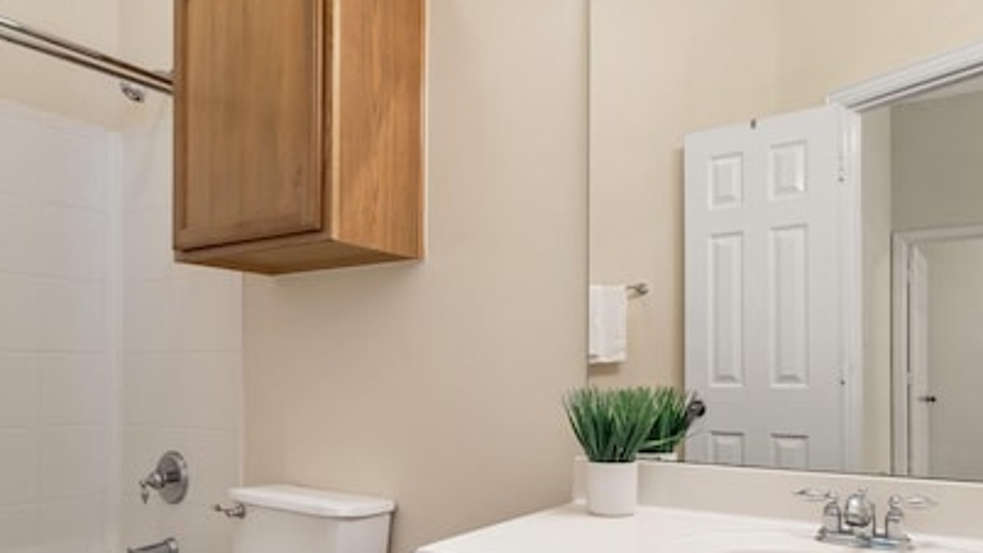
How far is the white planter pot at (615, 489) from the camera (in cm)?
134.1
